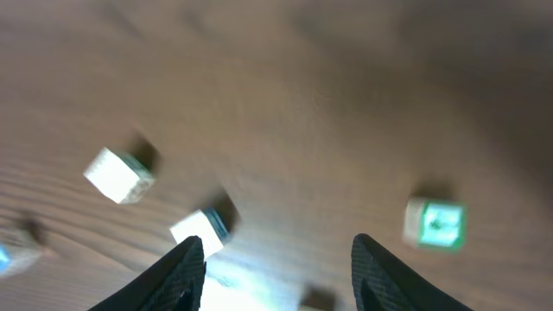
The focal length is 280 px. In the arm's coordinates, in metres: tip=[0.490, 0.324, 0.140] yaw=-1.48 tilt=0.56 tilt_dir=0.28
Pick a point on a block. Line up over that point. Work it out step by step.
Block: at (116, 173)
Where the gripper would land: (295, 215)
Error right in the picture ≈ -0.144 m
Error up in the picture ≈ 0.035 m
Picture right, in the arm's axes = (cos(yaw), sin(yaw)) = (cos(-1.48), sin(-1.48)) = (0.091, -0.996)
Picture up, in the arm's axes = (-sin(yaw), cos(yaw)) = (0.996, 0.091)
Move = error right · picture right + error up · picture up = -0.144 · (0.091, -0.996) + 0.035 · (0.996, 0.091) = (0.022, 0.147) m
Goal = tip + move = (0.490, 0.324) + (0.022, 0.147) = (0.512, 0.471) m
Length of the move = √(0.022² + 0.147²) = 0.149 m
Lined up before moving (within 0.02 m)? 0.149 ≥ 0.02, so no
